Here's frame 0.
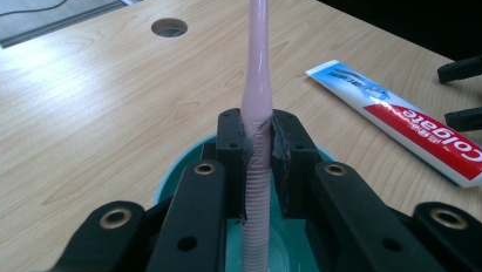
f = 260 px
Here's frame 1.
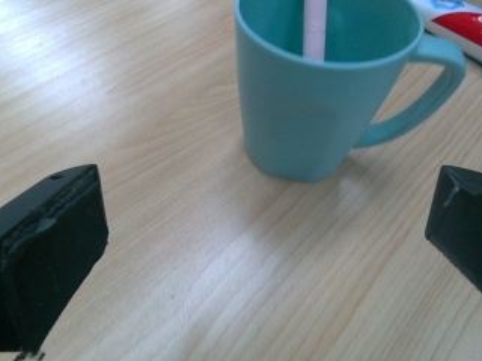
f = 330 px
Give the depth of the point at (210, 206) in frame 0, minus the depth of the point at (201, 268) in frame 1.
-12.5 cm
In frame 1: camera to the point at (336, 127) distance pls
16.7 cm
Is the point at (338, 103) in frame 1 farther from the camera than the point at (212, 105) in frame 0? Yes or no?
no
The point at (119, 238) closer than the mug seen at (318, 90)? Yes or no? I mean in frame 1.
no
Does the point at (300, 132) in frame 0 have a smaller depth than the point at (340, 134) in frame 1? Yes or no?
yes
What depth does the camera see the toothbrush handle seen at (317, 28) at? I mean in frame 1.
18.1 cm
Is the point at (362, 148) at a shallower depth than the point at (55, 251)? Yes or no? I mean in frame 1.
no
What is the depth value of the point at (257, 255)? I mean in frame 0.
11.0 cm
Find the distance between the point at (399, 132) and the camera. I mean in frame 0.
25.0 cm
